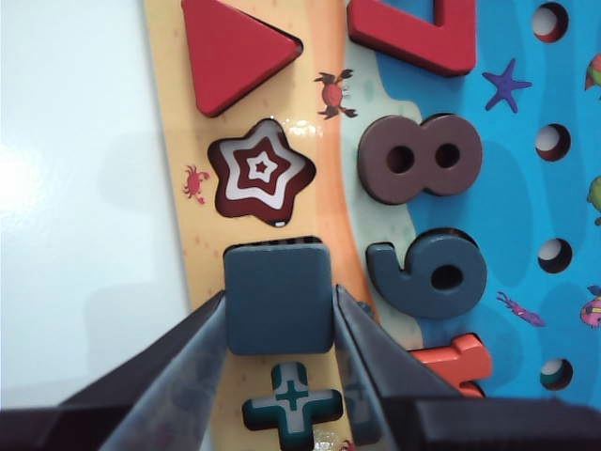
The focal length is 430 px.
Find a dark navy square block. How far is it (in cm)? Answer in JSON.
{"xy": [278, 286], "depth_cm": 12.1}
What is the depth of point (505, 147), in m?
0.137
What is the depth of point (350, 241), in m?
0.139
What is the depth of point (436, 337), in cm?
14.5
